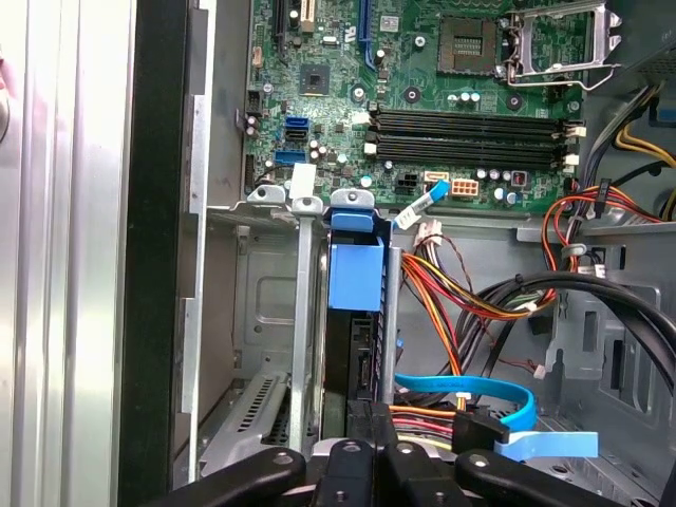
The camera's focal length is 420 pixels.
What's the distance to the point at 354,286 from the camera position? In cm, please.

It's 17cm away.

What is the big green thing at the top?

A computer motherboard

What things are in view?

Computer case, green circuit board, cables, blue plastic parts, metal brackets, black gripper

Depth reading at the surface at 302,57? In cm, please.

The depth is 30cm.

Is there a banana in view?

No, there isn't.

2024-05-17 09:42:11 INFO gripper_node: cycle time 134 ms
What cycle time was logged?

134 ms

